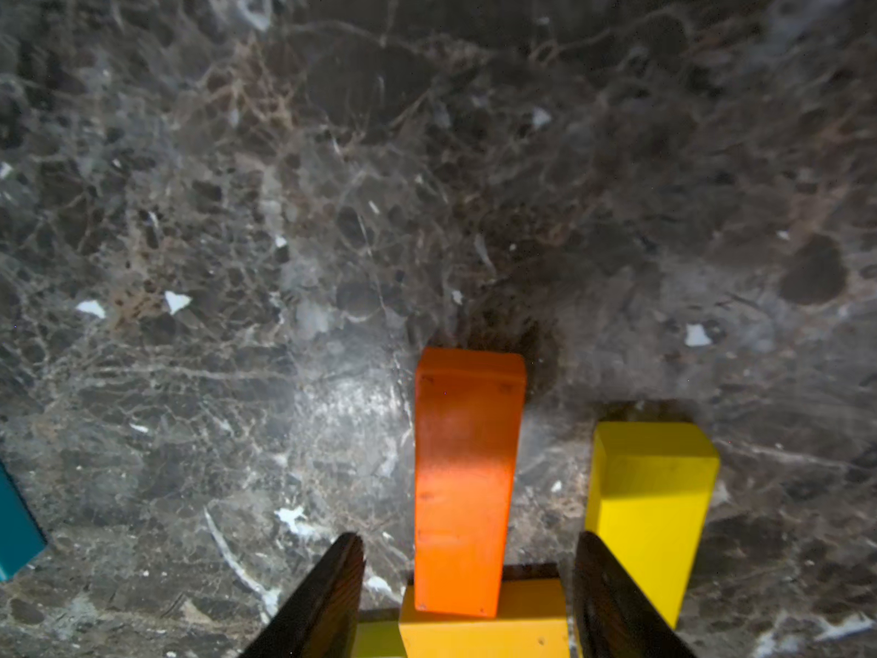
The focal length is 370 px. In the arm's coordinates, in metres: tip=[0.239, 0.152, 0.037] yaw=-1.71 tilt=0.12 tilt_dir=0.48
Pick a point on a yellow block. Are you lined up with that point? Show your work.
Yellow block: at (649, 502)
Spot straight below the gripper: (470, 499)
Offset right in the image: about 0.051 m
Offset up in the image: about 0.003 m
Image right, in the arm's axes = (cos(yaw), sin(yaw)) = (cos(-1.71), sin(-1.71)) = (-0.139, -0.990)
Image up, in the arm's axes = (-sin(yaw), cos(yaw)) = (0.990, -0.139)
Move = offset right * image right + offset up * image up = 0.051 * (-0.139, -0.990) + 0.003 * (0.990, -0.139) = (-0.004, -0.051) m
New position = tip + move = (0.239, 0.152) + (-0.004, -0.051) = (0.235, 0.101) m
Length of the move = sqrt((-0.004)^2 + (-0.051)^2) = 0.051 m
Lined up (within 0.02 m)? 0.051 >= 0.02, so no
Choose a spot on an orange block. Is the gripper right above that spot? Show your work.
Orange block: at (464, 479)
Spot straight below the gripper: (470, 499)
Offset right in the image: about -0.002 m
Offset up in the image: about 0.007 m
Image right, in the arm's axes = (cos(yaw), sin(yaw)) = (cos(-1.71), sin(-1.71)) = (-0.139, -0.990)
Image up, in the arm's axes = (-sin(yaw), cos(yaw)) = (0.990, -0.139)
Move = offset right * image right + offset up * image up = -0.002 * (-0.139, -0.990) + 0.007 * (0.990, -0.139) = (0.007, 0.001) m
New position = tip + move = (0.239, 0.152) + (0.007, 0.001) = (0.246, 0.153) m
Length of the move = sqrt(0.007^2 + 0.001^2) = 0.007 m
Lined up (within 0.02 m)? 0.007 < 0.02, so yes
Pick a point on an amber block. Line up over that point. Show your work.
Amber block: at (484, 632)
Spot straight below the gripper: (470, 499)
Offset right in the image: about 0.005 m
Offset up in the image: about -0.057 m
Image right, in the arm's axes = (cos(yaw), sin(yaw)) = (cos(-1.71), sin(-1.71)) = (-0.139, -0.990)
Image up, in the arm's axes = (-sin(yaw), cos(yaw)) = (0.990, -0.139)
Move = offset right * image right + offset up * image up = 0.005 * (-0.139, -0.990) + (-0.057) * (0.990, -0.139) = (-0.057, 0.003) m
New position = tip + move = (0.239, 0.152) + (-0.057, 0.003) = (0.182, 0.155) m
Length of the move = sqrt((-0.057)^2 + 0.003^2) = 0.057 m
Lined up already (within 0.02 m)? 0.057 >= 0.02, so no
